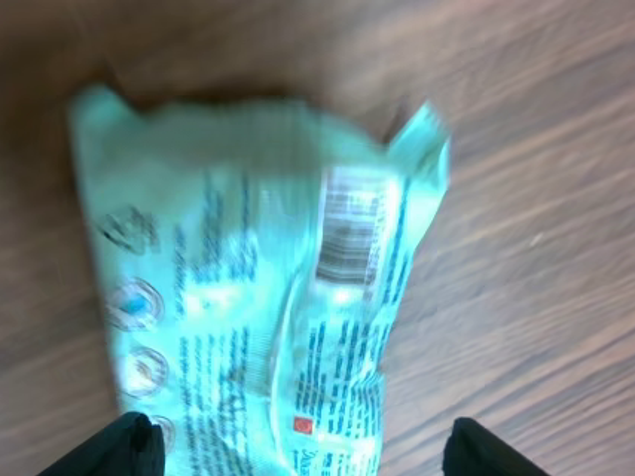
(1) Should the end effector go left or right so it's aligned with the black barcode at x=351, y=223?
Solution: right
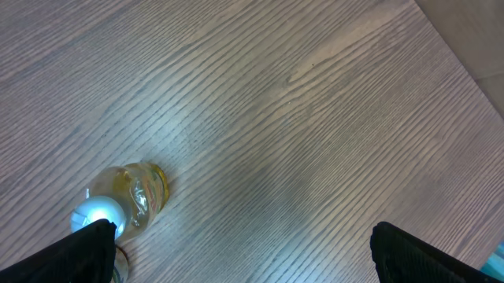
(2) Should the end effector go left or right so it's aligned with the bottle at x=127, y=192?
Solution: left
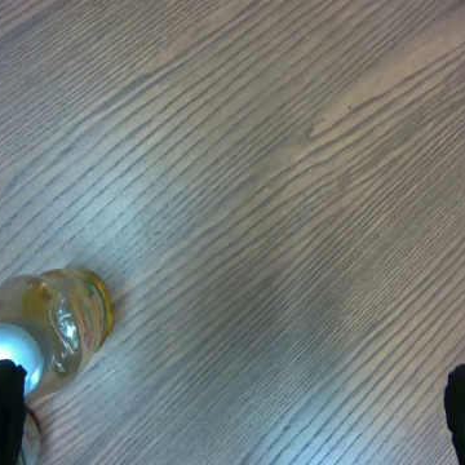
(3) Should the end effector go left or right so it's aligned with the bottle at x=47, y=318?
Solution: left
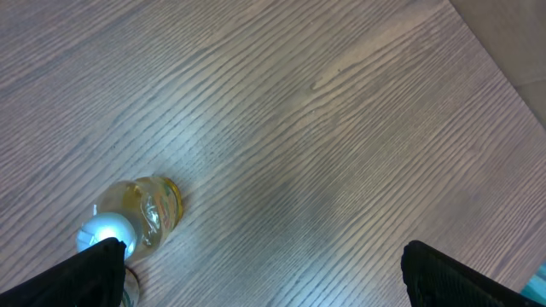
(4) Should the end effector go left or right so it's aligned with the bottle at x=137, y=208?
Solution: left
